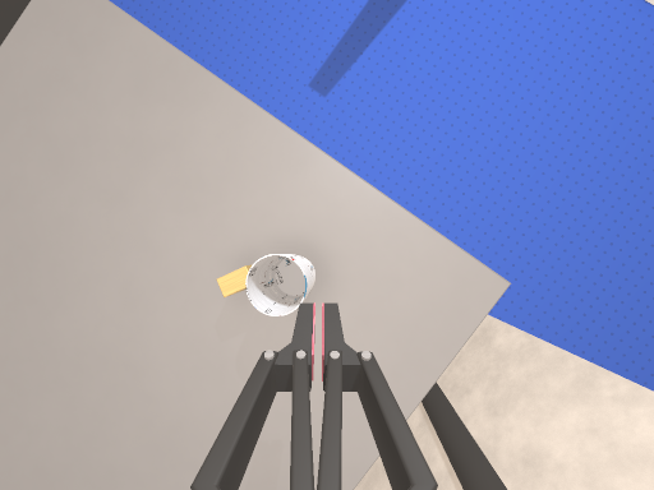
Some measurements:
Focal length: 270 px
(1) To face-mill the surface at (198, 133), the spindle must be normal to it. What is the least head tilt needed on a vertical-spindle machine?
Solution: ~0 degrees.
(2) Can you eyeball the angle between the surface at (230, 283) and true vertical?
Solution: ~89 degrees.
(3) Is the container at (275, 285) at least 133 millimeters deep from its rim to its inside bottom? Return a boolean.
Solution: False
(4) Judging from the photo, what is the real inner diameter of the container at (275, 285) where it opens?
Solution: ~52 millimeters.
